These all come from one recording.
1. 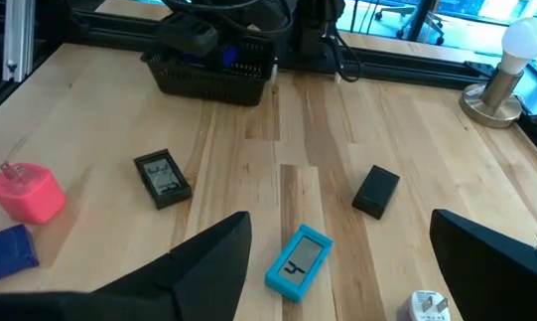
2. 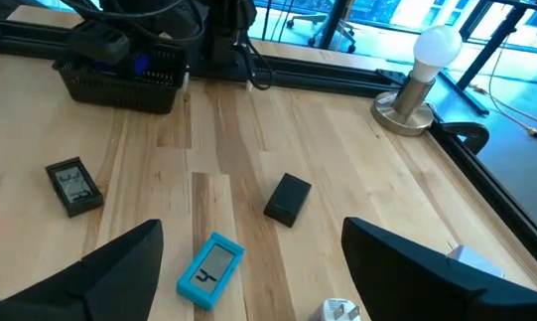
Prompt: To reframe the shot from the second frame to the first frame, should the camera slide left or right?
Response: left

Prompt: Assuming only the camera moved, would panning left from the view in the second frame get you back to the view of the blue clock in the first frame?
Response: yes

